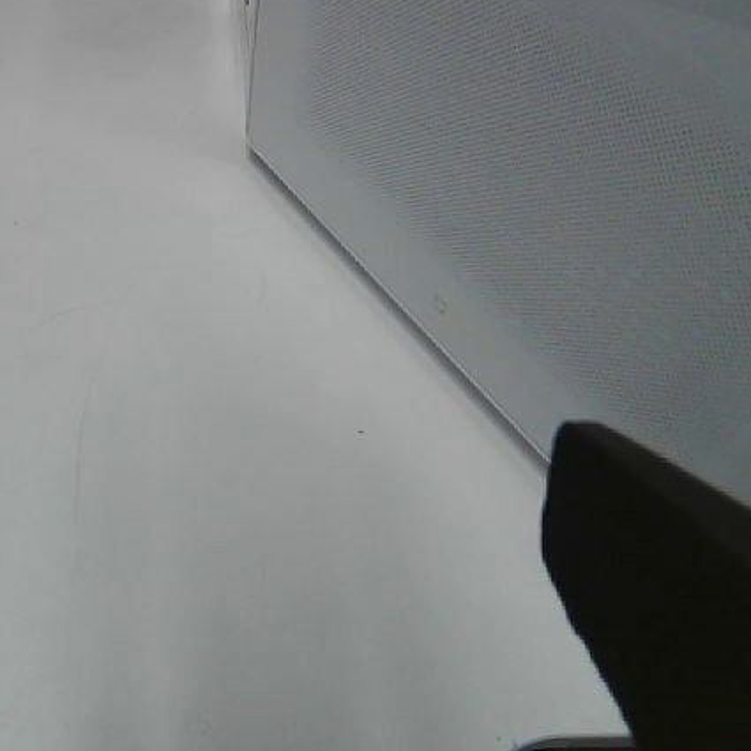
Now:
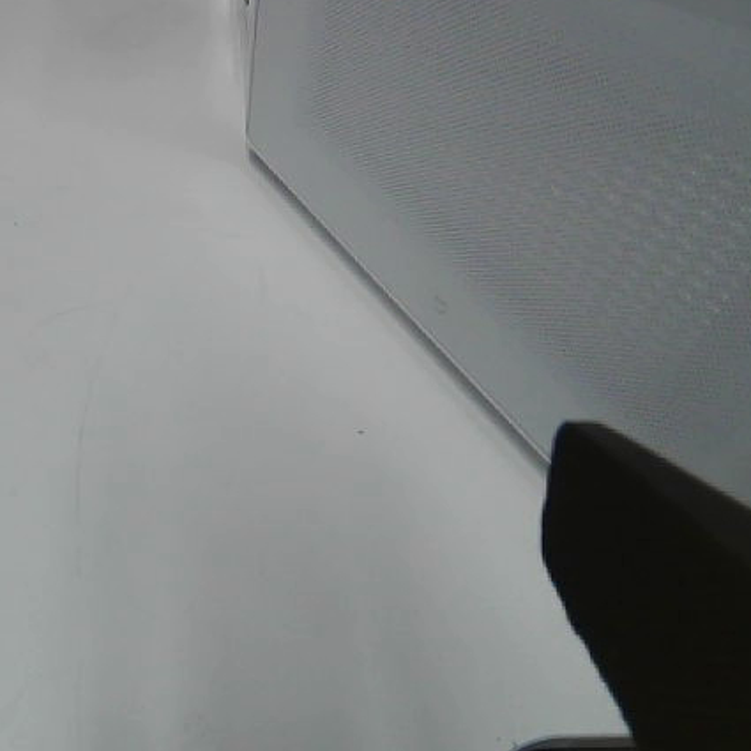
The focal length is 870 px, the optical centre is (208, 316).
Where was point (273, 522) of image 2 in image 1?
[273, 522]
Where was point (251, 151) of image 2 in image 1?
[252, 151]
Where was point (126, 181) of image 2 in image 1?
[126, 180]
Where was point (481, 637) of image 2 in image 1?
[481, 637]
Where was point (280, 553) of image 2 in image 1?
[280, 553]
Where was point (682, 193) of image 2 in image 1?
[684, 193]
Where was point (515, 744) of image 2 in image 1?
[515, 744]
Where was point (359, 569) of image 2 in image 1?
[359, 569]
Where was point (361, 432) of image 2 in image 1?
[361, 432]
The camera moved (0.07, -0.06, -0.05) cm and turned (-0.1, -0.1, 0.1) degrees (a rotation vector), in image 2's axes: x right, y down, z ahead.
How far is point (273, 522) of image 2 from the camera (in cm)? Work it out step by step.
Same point in image 1: (273, 522)
Lens distortion: small
Without the rotation = (273, 522) rotated by (0.1, 0.1, -0.1) degrees = (275, 520)
Parallax in x = 275 - 273 = 2 px, too small to triangulate
Estimated depth ≈ 38.3 cm
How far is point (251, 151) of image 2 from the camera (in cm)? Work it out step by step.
Same point in image 1: (252, 151)
Lens distortion: small
Without the rotation = (252, 151) rotated by (0.1, 0.1, -0.1) degrees = (253, 149)
Parallax in x = 253 - 251 = 2 px, too small to triangulate
Estimated depth ≈ 54.7 cm
